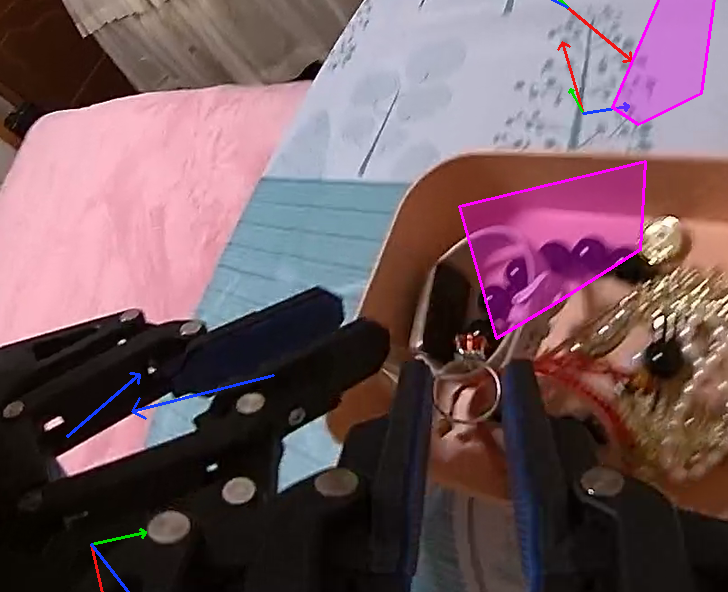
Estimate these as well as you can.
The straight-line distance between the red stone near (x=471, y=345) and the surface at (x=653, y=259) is 7.9 cm.
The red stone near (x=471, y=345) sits 19.8 cm from the camera.
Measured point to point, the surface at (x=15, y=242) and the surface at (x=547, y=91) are 135.9 cm apart.
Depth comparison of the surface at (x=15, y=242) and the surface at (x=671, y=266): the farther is the surface at (x=15, y=242).
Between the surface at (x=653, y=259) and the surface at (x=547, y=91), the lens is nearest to the surface at (x=653, y=259).
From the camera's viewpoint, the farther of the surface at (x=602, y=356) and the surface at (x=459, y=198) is the surface at (x=459, y=198).
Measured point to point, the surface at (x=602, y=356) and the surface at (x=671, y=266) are 4.5 cm apart.
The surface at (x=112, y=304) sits 71.7 cm from the camera.
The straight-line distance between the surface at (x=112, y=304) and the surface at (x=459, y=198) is 62.8 cm.
